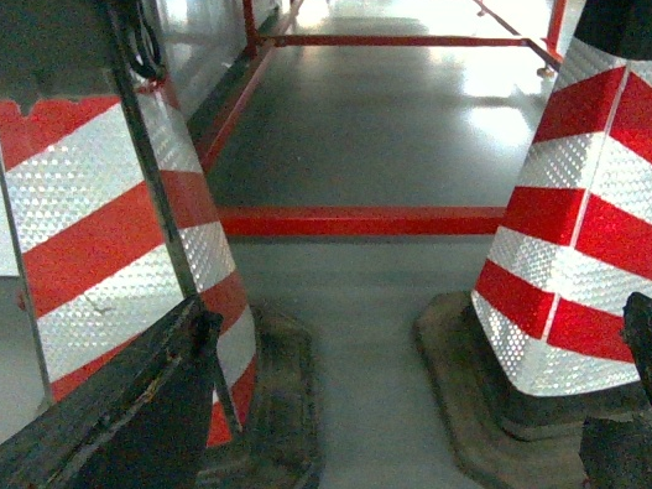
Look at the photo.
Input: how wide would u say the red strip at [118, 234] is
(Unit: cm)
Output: Approximately 5.5 cm.
